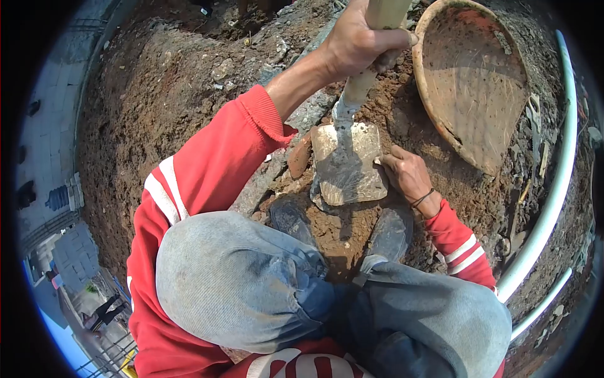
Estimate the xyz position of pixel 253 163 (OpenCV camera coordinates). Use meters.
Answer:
(-0.061, -0.029, 0.191)

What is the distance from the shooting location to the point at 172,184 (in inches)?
5.53

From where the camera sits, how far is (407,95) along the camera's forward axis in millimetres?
406

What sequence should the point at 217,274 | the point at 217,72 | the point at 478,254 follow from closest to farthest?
the point at 217,274, the point at 478,254, the point at 217,72

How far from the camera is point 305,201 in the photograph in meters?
0.50

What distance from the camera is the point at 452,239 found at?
0.29m

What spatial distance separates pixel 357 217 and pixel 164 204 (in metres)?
0.44

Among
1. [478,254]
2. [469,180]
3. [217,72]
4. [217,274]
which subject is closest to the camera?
[217,274]

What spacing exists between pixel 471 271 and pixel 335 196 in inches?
13.07

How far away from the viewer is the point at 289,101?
6.95 inches

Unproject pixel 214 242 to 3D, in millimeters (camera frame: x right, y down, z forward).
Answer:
(-65, 34, 114)

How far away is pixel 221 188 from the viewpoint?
0.17 m

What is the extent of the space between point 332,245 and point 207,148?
469mm

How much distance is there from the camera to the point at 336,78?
179 mm

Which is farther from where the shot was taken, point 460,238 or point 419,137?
point 419,137

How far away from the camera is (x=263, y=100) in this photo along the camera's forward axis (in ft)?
0.53

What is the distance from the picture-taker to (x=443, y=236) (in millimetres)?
303

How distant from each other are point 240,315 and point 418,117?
0.52 metres

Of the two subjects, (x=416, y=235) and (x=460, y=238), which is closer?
(x=460, y=238)

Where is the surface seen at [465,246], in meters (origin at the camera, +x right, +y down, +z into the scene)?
(0.296, 0.106, 0.275)

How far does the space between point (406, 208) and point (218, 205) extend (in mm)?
410

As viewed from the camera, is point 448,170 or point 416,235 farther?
point 416,235

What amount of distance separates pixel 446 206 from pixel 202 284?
15.50 inches
